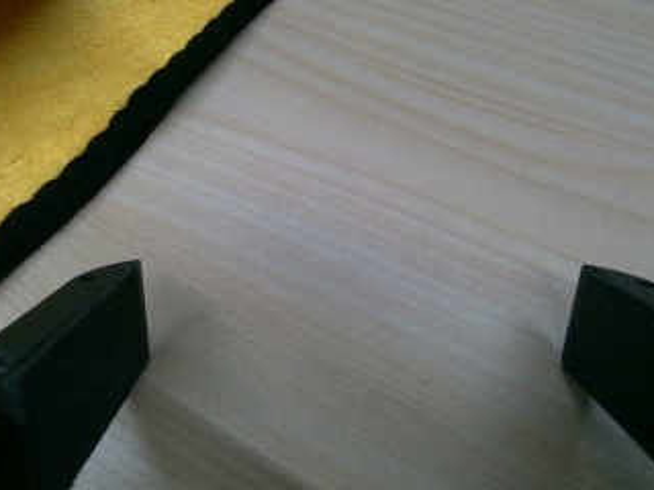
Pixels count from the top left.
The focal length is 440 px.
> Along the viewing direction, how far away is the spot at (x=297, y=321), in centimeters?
10.0cm.
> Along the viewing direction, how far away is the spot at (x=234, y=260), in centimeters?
10.7cm.
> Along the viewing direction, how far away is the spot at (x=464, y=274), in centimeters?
10.7cm.
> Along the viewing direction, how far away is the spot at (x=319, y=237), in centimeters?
11.0cm.
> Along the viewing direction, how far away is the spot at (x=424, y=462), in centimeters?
8.7cm.
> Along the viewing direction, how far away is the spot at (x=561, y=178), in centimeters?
12.1cm.
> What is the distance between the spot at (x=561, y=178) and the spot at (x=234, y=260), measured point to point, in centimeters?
I'd say 8.9cm.
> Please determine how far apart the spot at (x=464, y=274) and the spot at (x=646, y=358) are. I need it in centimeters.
Around 4.2cm, point to point.
